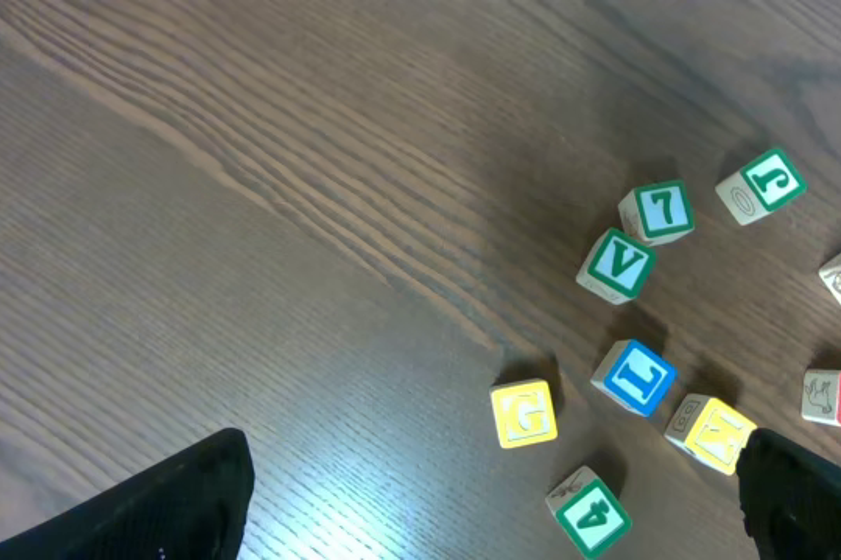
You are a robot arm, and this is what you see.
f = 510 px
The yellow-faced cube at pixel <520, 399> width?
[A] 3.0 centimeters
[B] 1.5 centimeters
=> [A] 3.0 centimeters
